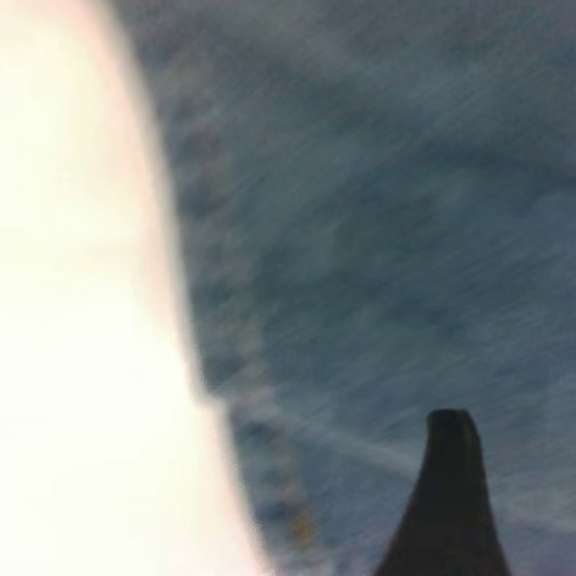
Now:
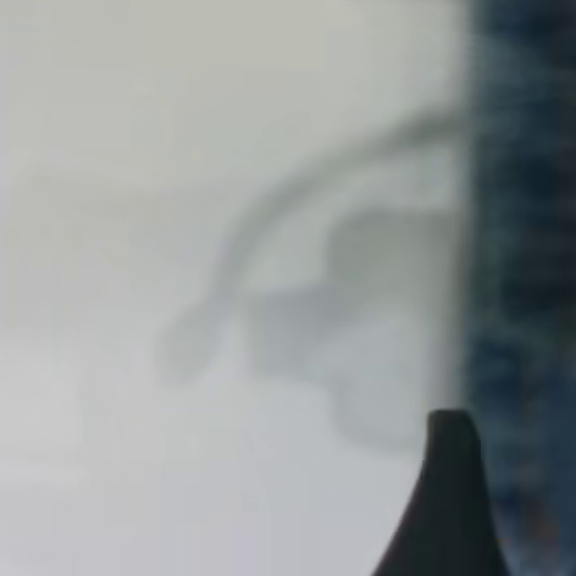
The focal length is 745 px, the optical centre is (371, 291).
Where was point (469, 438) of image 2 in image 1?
on the gripper
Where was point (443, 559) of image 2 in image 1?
on the gripper
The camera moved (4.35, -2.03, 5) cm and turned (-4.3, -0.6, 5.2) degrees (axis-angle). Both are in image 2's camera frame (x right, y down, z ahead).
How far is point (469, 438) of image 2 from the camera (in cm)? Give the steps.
Same point in image 1: it moves with the camera, so can't triangulate
Estimated depth ≈ 11.6 cm
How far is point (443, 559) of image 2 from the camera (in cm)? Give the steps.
Same point in image 1: it moves with the camera, so can't triangulate
Estimated depth ≈ 8.4 cm
